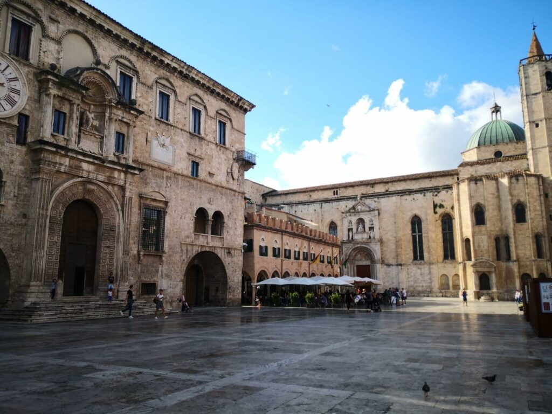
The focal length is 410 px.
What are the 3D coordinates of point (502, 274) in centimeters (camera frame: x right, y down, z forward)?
(2578, 769, 4712)

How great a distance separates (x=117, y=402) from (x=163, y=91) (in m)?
25.2

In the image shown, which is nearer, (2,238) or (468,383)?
(468,383)

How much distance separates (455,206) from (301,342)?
4558 cm

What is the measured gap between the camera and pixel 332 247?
5506 centimetres

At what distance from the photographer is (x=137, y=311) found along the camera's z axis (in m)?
23.5

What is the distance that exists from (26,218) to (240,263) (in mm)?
16782

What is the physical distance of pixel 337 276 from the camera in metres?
57.0

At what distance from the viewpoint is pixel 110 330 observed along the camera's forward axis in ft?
52.8

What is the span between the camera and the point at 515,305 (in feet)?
115

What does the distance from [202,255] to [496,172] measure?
40.7 meters

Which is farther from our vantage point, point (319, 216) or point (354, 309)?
point (319, 216)

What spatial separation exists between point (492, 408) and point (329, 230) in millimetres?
57582

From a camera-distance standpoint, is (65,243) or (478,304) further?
(478,304)

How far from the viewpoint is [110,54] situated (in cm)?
2506

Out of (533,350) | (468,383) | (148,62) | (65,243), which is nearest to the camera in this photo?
(468,383)

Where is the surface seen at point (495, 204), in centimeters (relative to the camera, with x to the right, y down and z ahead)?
(2580, -29, 4878)

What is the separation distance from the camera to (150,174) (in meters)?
26.6

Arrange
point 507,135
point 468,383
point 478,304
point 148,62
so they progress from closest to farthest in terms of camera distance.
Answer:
point 468,383 → point 148,62 → point 478,304 → point 507,135

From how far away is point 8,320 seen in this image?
725 inches

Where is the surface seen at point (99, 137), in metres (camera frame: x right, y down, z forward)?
(-10.09, -3.96, 23.69)

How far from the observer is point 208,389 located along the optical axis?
281 inches

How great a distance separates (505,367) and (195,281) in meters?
26.4
